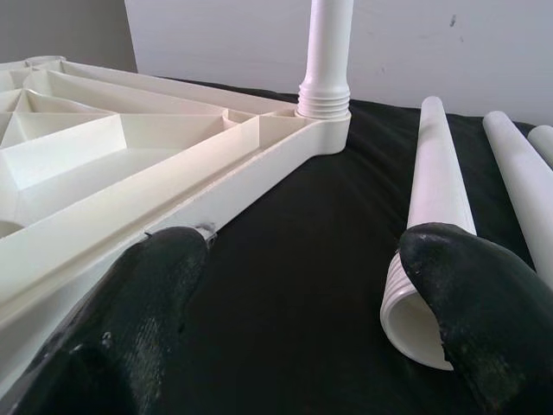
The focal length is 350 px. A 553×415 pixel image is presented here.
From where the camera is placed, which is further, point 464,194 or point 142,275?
point 464,194

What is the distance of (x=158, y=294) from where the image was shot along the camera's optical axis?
6.9 centimetres

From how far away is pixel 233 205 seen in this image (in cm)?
21.6

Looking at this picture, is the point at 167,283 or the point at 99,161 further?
the point at 99,161

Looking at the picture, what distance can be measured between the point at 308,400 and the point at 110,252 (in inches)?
3.57

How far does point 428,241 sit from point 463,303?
18mm

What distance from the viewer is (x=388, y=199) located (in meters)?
0.259

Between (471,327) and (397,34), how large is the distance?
20.08 inches

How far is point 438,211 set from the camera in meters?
0.172

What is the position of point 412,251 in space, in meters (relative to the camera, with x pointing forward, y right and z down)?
(0.092, 0.035, 0.011)

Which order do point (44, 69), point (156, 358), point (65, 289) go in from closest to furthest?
point (156, 358) → point (65, 289) → point (44, 69)

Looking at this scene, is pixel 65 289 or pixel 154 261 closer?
pixel 154 261

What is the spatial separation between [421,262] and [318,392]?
73 mm

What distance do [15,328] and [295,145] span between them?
202 mm

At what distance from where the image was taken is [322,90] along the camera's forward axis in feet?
0.957

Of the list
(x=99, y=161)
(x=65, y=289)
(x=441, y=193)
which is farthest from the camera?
(x=99, y=161)

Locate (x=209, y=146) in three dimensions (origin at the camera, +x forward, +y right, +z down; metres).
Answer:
(0.228, -0.045, -0.040)

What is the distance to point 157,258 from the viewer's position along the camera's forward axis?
2.95 inches

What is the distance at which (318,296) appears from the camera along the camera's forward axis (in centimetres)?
17.4

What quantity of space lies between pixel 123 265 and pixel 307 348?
10.1 centimetres

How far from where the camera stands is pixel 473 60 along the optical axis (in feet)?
1.526

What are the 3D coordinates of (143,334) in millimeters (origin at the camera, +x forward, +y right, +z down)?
(63, -24, 23)

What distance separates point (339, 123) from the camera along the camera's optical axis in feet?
0.983
